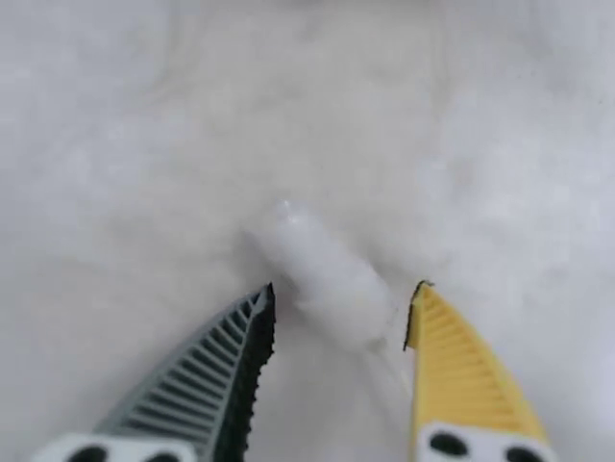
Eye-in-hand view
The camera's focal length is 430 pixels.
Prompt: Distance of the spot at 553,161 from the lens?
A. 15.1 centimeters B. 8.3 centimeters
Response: A. 15.1 centimeters

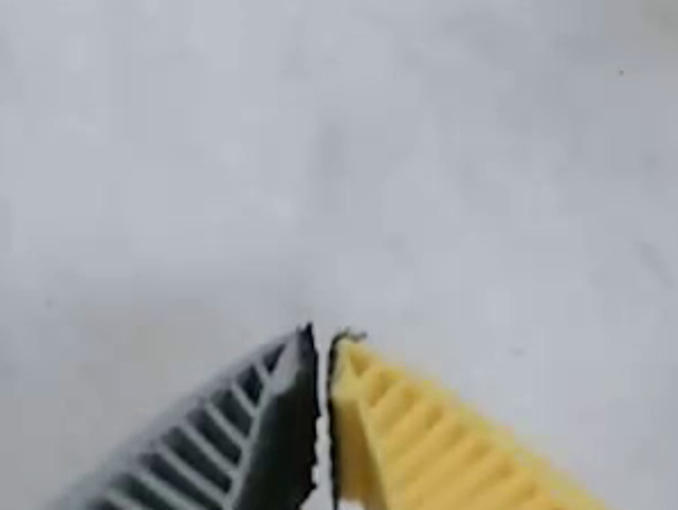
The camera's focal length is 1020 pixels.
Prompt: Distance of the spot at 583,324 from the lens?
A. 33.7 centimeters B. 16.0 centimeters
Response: B. 16.0 centimeters

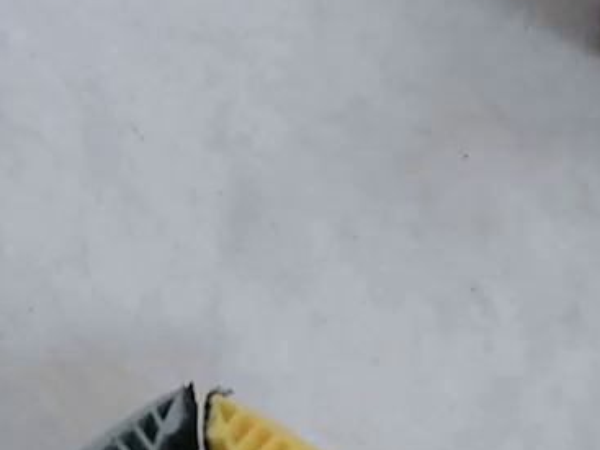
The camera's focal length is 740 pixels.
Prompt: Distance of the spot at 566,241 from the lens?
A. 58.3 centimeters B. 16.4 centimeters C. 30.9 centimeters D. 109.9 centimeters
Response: B. 16.4 centimeters

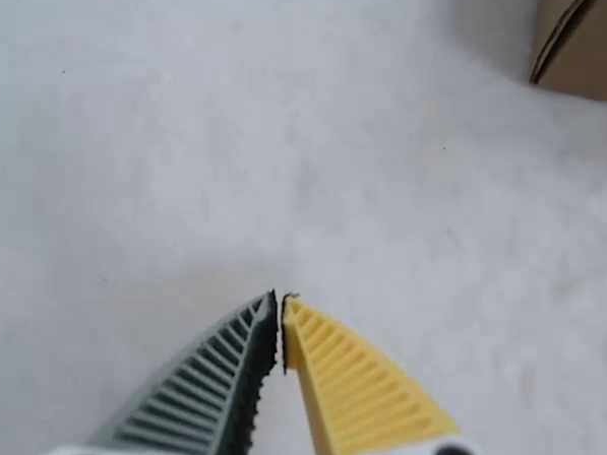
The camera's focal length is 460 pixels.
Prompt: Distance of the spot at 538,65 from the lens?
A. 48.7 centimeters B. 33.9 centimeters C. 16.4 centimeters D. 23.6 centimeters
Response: C. 16.4 centimeters

